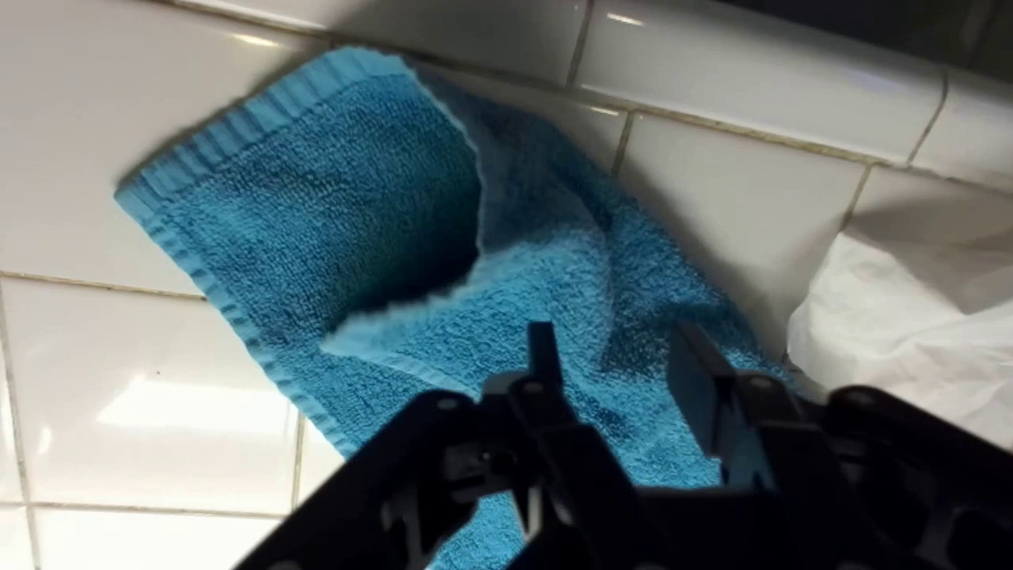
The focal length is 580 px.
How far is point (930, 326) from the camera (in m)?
0.266
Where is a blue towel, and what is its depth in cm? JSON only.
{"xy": [381, 214], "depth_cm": 22.4}
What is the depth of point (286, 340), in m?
0.234
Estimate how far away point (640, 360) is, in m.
0.242
